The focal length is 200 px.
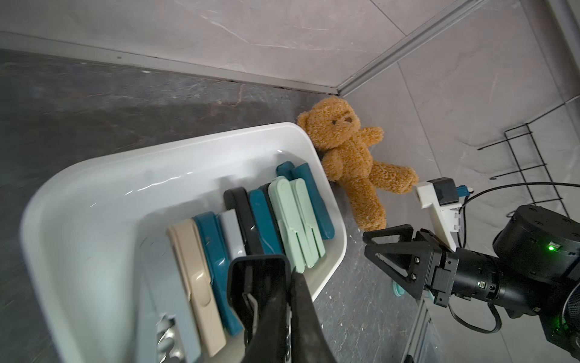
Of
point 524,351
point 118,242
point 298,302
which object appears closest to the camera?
point 298,302

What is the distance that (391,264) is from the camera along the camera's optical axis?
0.941 ft

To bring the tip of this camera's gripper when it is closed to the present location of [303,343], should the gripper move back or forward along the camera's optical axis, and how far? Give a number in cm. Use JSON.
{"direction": "back", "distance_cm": 3.2}

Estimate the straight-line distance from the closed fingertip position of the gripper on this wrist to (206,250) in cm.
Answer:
18.7

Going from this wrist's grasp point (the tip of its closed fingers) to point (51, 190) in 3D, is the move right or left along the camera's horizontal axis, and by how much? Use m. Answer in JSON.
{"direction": "left", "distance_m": 0.179}

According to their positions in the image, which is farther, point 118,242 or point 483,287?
point 483,287

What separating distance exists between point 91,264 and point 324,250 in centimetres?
30.8

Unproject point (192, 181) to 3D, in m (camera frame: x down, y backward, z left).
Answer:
(0.010, -0.286, 0.137)

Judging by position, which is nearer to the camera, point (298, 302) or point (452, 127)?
point (298, 302)

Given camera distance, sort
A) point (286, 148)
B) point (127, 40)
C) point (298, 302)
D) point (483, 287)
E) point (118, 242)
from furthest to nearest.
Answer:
point (286, 148) > point (127, 40) > point (483, 287) > point (118, 242) > point (298, 302)

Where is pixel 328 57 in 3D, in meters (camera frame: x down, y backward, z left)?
(-0.275, -0.513, -0.099)

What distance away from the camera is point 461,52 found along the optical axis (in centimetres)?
52.2

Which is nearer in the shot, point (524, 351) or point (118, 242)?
point (118, 242)

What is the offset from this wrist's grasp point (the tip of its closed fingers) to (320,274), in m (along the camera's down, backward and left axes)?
(0.103, -0.236, -0.051)

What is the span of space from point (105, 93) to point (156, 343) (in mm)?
271

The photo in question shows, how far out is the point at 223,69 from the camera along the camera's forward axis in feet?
1.30

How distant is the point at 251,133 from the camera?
30.1 centimetres

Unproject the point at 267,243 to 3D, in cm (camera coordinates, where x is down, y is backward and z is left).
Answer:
(10.0, -30.9, 3.4)

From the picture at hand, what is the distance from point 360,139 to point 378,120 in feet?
0.79

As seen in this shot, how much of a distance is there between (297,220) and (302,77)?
0.39 m

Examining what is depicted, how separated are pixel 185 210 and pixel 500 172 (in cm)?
72.1

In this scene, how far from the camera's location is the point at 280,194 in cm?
32.3

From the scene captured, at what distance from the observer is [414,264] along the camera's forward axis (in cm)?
25.8

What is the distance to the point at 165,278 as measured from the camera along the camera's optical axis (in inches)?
8.49

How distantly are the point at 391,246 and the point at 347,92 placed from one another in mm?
583

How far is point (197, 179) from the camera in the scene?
0.954ft

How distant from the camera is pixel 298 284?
3.40 inches
